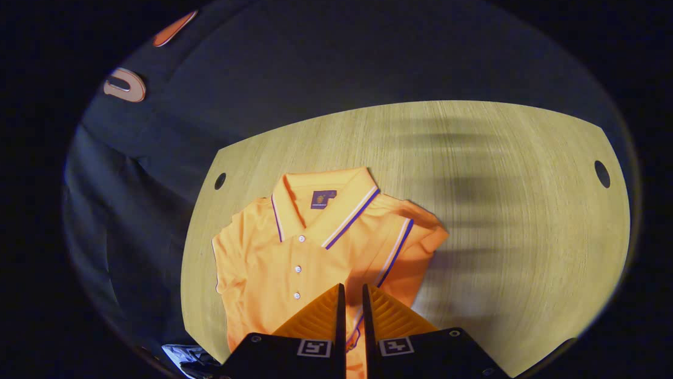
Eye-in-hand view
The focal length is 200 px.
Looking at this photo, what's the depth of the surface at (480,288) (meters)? Its depth is about 0.129 meters.
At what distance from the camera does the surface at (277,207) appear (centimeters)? Roughly 29.8 centimeters.
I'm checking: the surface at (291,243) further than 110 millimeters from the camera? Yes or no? Yes.
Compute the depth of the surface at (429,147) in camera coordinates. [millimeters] 233 millimeters from the camera.
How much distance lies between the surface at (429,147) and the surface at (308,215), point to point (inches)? It comes to 7.8 inches.
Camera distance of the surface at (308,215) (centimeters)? Roughly 27.4 centimeters.
